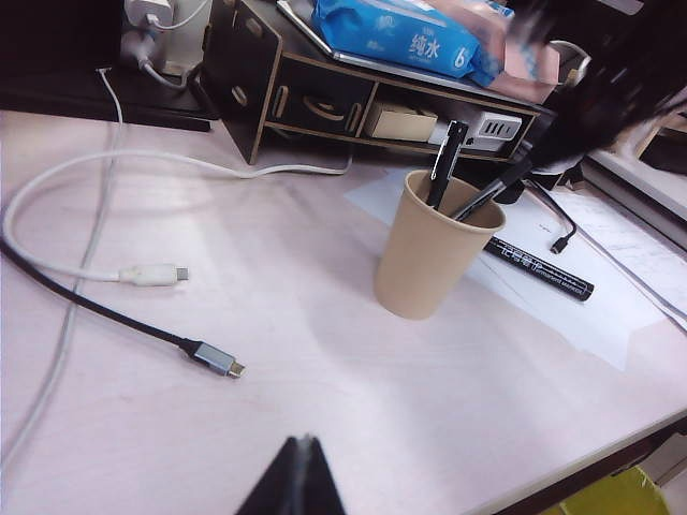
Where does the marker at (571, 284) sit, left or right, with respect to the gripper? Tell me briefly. right
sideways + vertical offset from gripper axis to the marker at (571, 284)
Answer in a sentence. It's 8.7 inches to the right and 6.9 inches down.
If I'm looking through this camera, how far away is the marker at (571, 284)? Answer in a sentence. It's roughly 18.8 inches from the lens.
